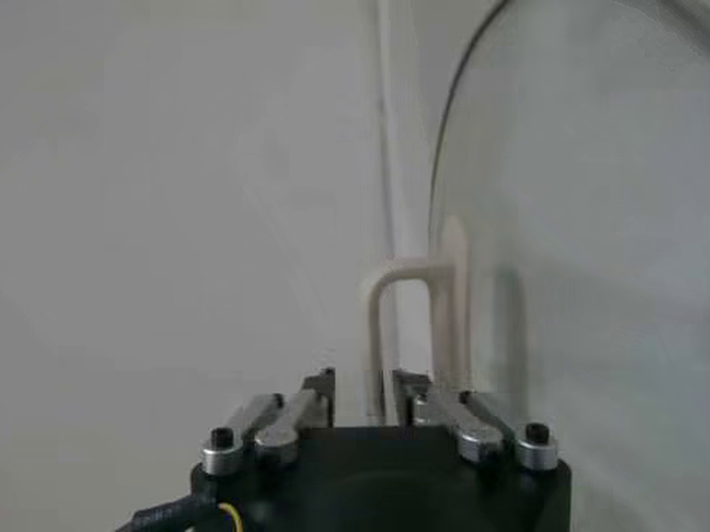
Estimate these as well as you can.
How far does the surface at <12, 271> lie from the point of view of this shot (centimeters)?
52.6

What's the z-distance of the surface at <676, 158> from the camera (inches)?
4.5

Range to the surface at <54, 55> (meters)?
0.495

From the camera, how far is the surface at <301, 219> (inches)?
21.3

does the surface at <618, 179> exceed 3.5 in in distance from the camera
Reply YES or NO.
YES

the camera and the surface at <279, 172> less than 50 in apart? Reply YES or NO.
YES

